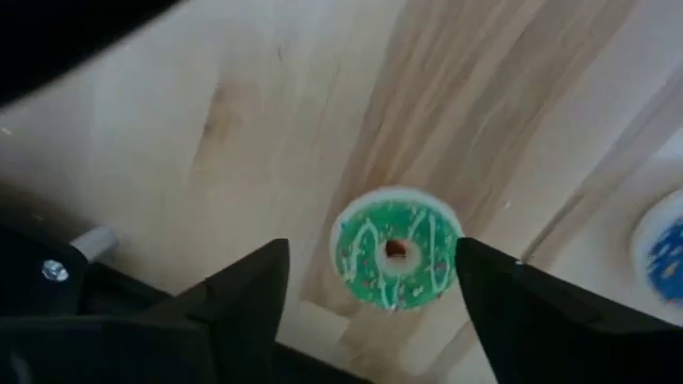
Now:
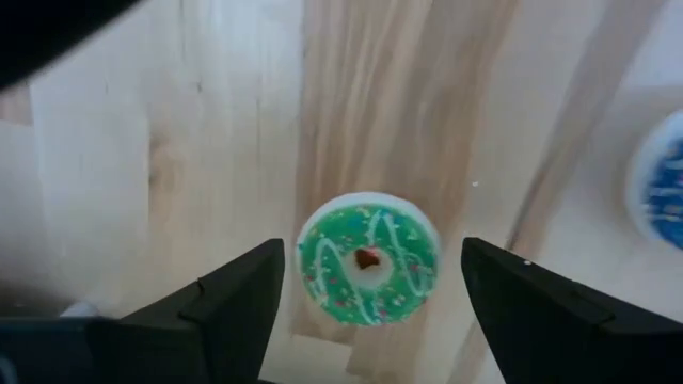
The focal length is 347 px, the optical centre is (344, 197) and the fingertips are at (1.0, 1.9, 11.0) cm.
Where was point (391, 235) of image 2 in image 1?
[431, 234]
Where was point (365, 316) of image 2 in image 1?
[384, 298]
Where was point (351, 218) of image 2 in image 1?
[399, 211]
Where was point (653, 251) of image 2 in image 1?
[640, 296]
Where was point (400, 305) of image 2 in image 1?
[417, 296]
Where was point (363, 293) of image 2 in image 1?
[386, 279]
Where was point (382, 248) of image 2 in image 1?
[417, 243]
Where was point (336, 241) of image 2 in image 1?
[379, 228]
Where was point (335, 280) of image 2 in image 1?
[366, 261]
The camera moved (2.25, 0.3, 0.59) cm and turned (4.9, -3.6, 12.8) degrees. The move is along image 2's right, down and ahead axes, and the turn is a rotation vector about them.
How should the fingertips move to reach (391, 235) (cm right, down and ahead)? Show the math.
Match in image 1: (431, 234)
Lens distortion: small
Without the rotation = (431, 234) rotated by (-4.9, 3.6, -12.8) degrees = (465, 242)
Parallax in x = 465 − 391 = 74 px
Pixels from centre = 465 − 344 = 121 px
Depth = (focal length × move right − pixels from centre × move ahead) ÷ parallax = (347 × 2.25 − 121 × 0.59) ÷ 74 = (780.75 − 71.39) ÷ 74 = 709.36 ÷ 74 = 9.6 cm
Right of the camera = (x − centre x) × depth ÷ focal length = (391 − 344) × 9.6 ÷ 347 = 1.3 cm
Down from the camera = (y − centre y) × depth ÷ focal length = (235 − 197) × 9.6 ÷ 347 = 1.1 cm
Offset = (right, down, depth) − fingertips = (1.3, 1.1, 9.6) − (1.0, 1.9, 11.0) = (0.3, -0.8, -1.4) cm
Between the fingers? maybe
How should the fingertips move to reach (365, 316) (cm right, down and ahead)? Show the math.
Match in image 1: (384, 298)
Lens distortion: small
Without the rotation = (384, 298) rotated by (-4.9, 3.6, -12.8) degrees = (433, 318)
Parallax in x = 433 − 365 = 68 px
Pixels from centre = 433 − 344 = 89 px
Depth = (focal length × move right − pixels from centre × move ahead) ÷ parallax = (347 × 2.25 − 89 × 0.59) ÷ 68 = (780.75 − 52.51) ÷ 68 = 728.24 ÷ 68 = 10.7 cm
Right of the camera = (x − centre x) × depth ÷ focal length = (365 − 344) × 10.7 ÷ 347 = 0.6 cm
Down from the camera = (y − centre y) × depth ÷ focal length = (316 − 197) × 10.7 ÷ 347 = 3.7 cm
Offset = (right, down, depth) − fingertips = (0.6, 3.7, 10.7) − (1.0, 1.9, 11.0) = (-0.4, 1.8, -0.3) cm
Between the fingers? maybe
